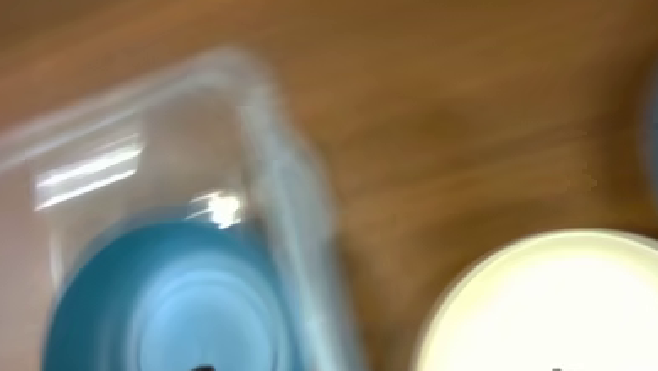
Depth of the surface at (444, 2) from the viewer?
The surface at (444, 2) lies at roughly 41.2cm from the camera.
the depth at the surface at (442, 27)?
The surface at (442, 27) is at a depth of 40.9cm.
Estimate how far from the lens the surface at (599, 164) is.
The surface at (599, 164) lies at roughly 35.7cm from the camera.
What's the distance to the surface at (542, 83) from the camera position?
The surface at (542, 83) appears at a camera distance of 37.8cm.
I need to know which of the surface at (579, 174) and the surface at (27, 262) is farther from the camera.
Between the surface at (27, 262) and the surface at (579, 174), the one that lies farther from the camera is the surface at (27, 262).
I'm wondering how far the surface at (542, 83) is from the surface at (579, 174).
The Euclidean distance from the surface at (579, 174) to the surface at (542, 83) measures 7.1cm.
